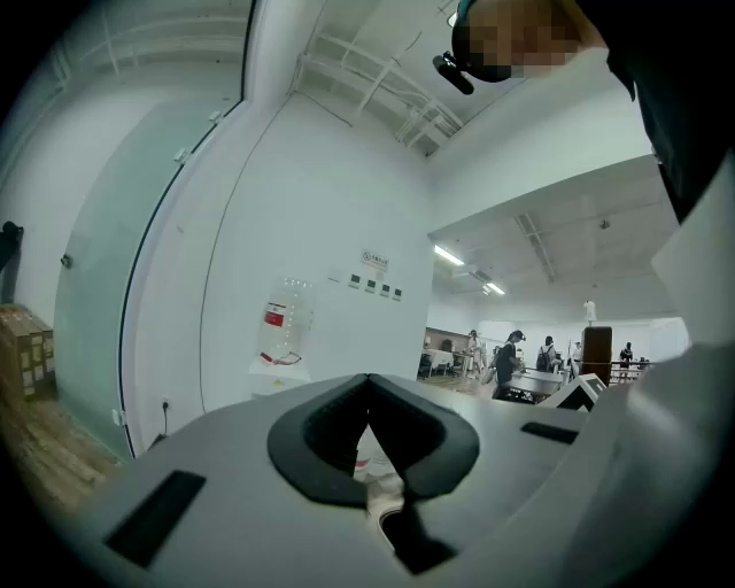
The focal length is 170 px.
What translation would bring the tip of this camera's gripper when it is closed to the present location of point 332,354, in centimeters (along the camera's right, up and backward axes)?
(-23.6, -36.5, -99.6)

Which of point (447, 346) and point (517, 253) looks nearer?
point (517, 253)

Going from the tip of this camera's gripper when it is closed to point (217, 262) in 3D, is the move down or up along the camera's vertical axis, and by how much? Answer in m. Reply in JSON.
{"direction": "up", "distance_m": 0.225}

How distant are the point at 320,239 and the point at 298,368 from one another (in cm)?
82.4

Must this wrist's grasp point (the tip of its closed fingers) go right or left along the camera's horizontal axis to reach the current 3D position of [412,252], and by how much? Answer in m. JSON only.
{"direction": "right", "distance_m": 0.414}

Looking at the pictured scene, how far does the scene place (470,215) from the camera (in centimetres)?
123.6

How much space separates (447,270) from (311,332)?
4.21 metres

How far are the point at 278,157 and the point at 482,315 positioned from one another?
6997mm

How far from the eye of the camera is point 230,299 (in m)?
0.84

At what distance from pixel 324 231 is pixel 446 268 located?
3.92 metres

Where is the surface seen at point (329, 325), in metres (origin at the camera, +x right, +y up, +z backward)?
(-0.248, -0.223, -1.115)

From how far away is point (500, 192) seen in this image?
1.01 m

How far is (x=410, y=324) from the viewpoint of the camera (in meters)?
1.45

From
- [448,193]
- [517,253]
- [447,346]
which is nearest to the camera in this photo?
[448,193]

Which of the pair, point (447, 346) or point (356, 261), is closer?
point (356, 261)

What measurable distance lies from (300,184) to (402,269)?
1044mm

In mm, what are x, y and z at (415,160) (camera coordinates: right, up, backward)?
(577, 1572, -1733)

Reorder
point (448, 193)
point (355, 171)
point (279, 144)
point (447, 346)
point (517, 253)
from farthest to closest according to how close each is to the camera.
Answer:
point (447, 346) → point (517, 253) → point (448, 193) → point (355, 171) → point (279, 144)

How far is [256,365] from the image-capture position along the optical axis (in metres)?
0.72

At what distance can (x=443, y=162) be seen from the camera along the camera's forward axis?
1.66 meters

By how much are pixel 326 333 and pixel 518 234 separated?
4.10 m

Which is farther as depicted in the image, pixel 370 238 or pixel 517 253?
pixel 517 253

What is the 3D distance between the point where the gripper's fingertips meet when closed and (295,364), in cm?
92.8

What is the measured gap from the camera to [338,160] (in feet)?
4.09

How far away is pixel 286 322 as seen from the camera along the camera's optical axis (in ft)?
2.49

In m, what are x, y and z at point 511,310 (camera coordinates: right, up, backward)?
(5.113, -0.667, -5.053)

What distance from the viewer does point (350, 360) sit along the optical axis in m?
1.16
